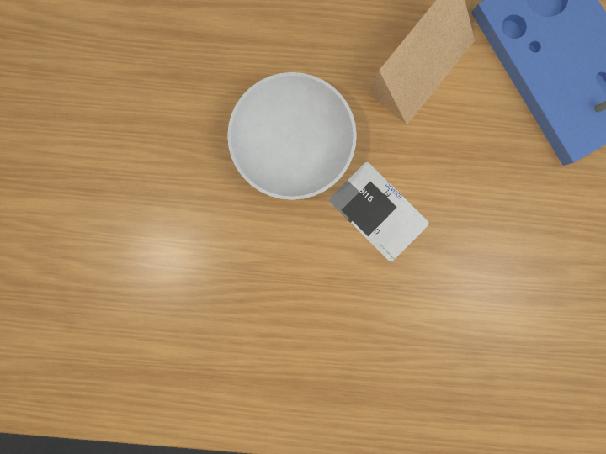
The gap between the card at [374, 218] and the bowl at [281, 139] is 2.0 cm.
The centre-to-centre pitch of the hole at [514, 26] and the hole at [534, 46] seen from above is 2.7 cm.
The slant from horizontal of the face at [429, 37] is 47°.
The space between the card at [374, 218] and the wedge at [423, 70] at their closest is 5.3 cm.
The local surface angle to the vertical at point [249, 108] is 35°.
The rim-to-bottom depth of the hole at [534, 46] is 0.8 cm.
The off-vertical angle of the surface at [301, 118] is 89°.
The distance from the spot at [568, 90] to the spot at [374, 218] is 21.7 cm.
